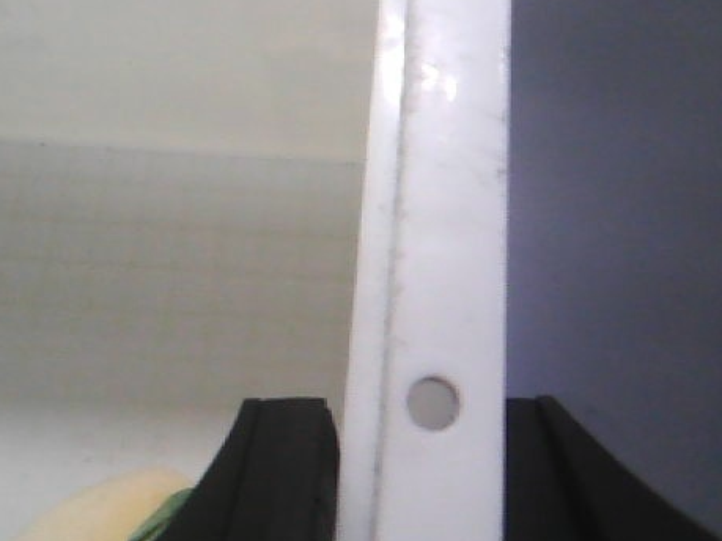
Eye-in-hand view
Q1. Checking: how far is the spot at pixel (428, 453) from my camera right now? Give it in mm. No need to be exact. Leave out the unit.
A1. 94

Q2. The spot at pixel (194, 305) vs the spot at pixel (92, 463): how much deeper into the scene is the first? Give it in mm. No need to be exact. Leave out the unit.
A2. 161

Q3. Find the distance between the spot at pixel (73, 296) and the camera. Give it in mm. No need to be exact. Leave out the unit.
A3. 653

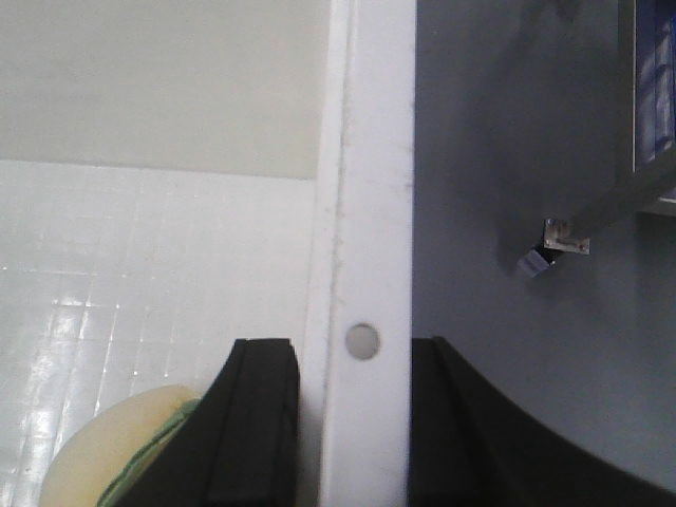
Q4. Checking: how far is the spot at pixel (557, 362) from my camera right now? Give it in mm. No need to be exact. Leave out the unit.
A4. 1095

Q5. The green-leafed pale yellow plush fruit at pixel (117, 455) vs the spot at pixel (279, 361): how much deeper into the scene is the first? Give it in mm. No need to be exact. Leave out the unit.
A5. 141

Q6. Find the distance between the spot at pixel (548, 128) and the camera. Give it in mm. No need to be exact. Leave out the unit.
A6. 1301

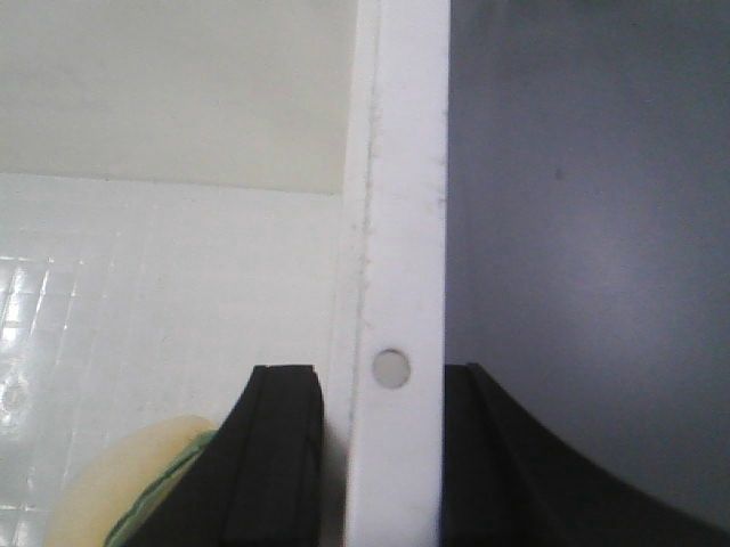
Q7. Checking: how far is the spot at pixel (98, 97) from my camera right now? Give it in mm. No need to be exact. Leave out the unit.
A7. 272

Q8. Find the distance between the spot at pixel (90, 350) and the camera. Give it in mm. No need to be exact. Leave out the unit.
A8. 307

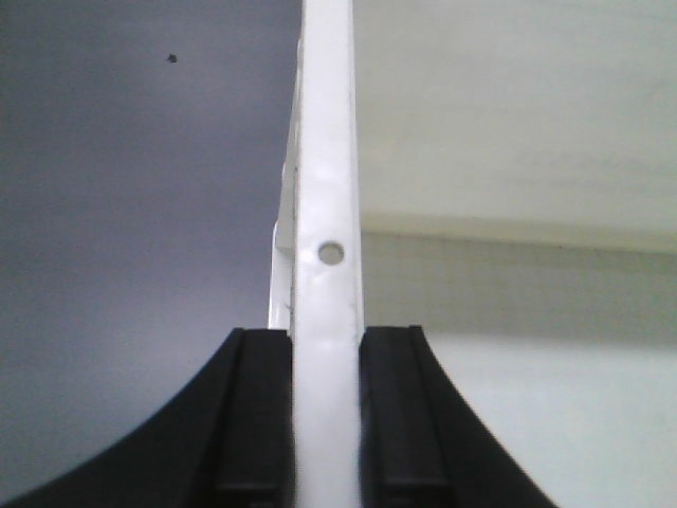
Q9. Checking: how far is the spot at pixel (396, 52) from my camera right now? Give it in mm. No need to be exact. Leave out the unit.
A9. 290

Q10. Find the distance between the box at pixel (326, 159) and the camera. Give it in mm. No need to be exact. Leave out the unit.
A10. 120

